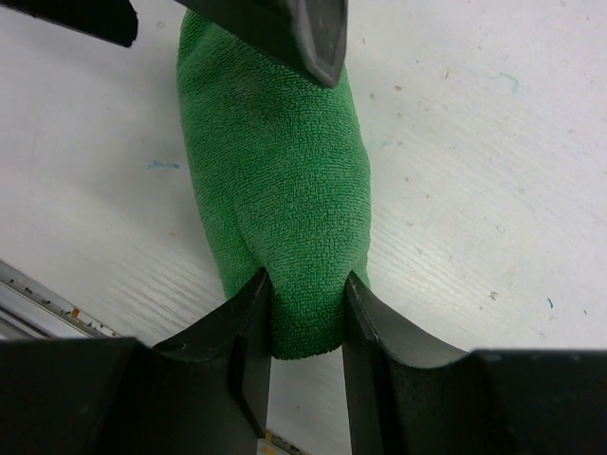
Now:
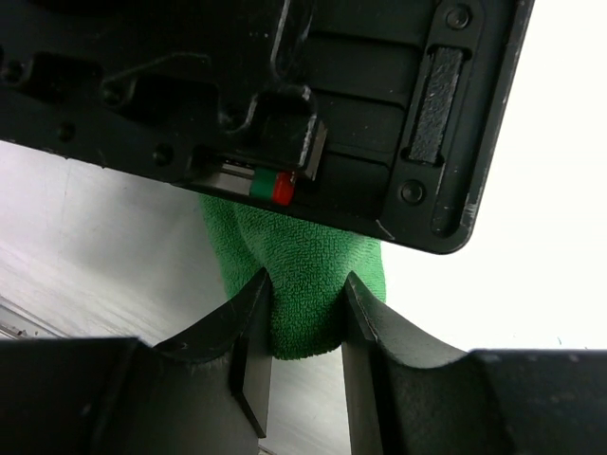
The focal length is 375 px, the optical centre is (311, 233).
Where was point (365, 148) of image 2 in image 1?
moved
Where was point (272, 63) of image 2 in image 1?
out of view
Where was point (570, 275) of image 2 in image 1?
[573, 229]
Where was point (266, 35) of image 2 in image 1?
out of view
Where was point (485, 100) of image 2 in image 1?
moved
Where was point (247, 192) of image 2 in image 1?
moved
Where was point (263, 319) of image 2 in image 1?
on the gripper
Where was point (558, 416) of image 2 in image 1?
on the gripper
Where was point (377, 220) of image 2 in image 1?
moved
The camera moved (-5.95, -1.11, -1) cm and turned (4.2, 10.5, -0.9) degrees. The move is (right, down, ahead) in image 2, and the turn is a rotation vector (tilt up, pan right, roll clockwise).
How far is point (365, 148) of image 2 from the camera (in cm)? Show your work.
Match in image 1: it moved, so can't triangulate
Estimated depth ≈ 7.3 cm
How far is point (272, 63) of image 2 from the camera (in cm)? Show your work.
Match in image 1: out of view, so can't triangulate
Estimated depth ≈ 5.7 cm
